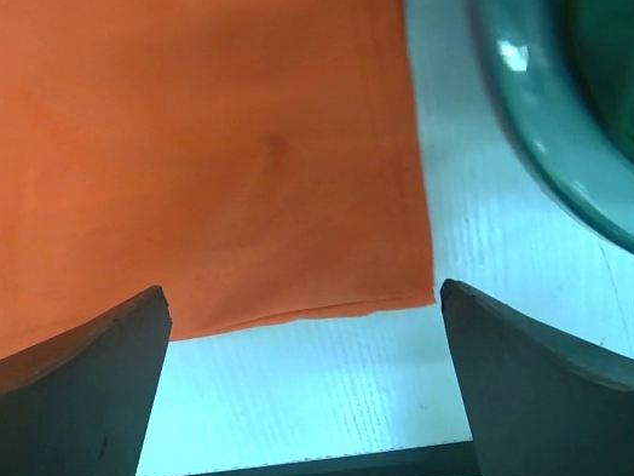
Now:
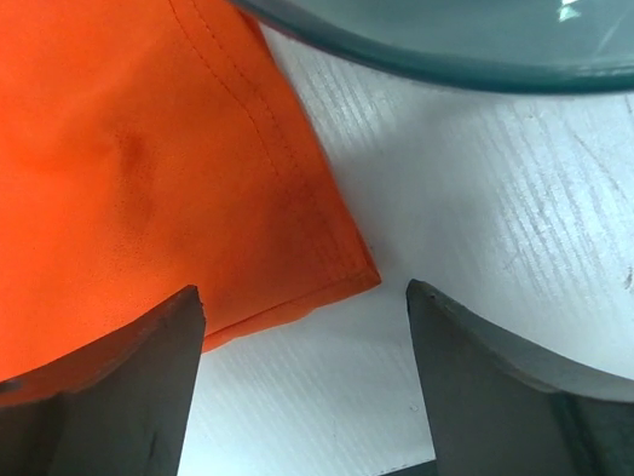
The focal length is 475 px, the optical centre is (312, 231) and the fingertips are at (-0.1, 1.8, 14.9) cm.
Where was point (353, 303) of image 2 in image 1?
[407, 313]
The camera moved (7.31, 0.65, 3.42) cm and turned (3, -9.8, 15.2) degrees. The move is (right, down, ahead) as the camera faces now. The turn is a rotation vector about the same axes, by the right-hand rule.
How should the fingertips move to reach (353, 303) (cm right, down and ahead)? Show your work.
Match in image 1: (407, 313)
Lens distortion: small
Corrected for the turn = (407, 313) rotated by (-3, 9.8, -15.2) degrees = (519, 303)
Shift in x = 519 − 353 = 166 px
Pixels from centre = 519 − 312 = 207 px
Depth = (focal length × move right − pixels from centre × move ahead) / shift = (475 × 7.31 − 207 × 3.42) / 166 = (3472.25 − 707.94) / 166 = 2764.31 / 166 = 16.7 cm
Right of the camera = (x − centre x) × depth / focal length = (353 − 312) × 16.7 / 475 = 1.4 cm
Down from the camera = (y − centre y) × depth / focal length = (303 − 231) × 16.7 / 475 = 2.5 cm
Offset = (right, down, depth) − fingertips = (1.4, 2.5, 16.7) − (-0.1, 1.8, 14.9) = (1.5, 0.7, 1.8) cm
Would closing now pinch that exact spot? maybe
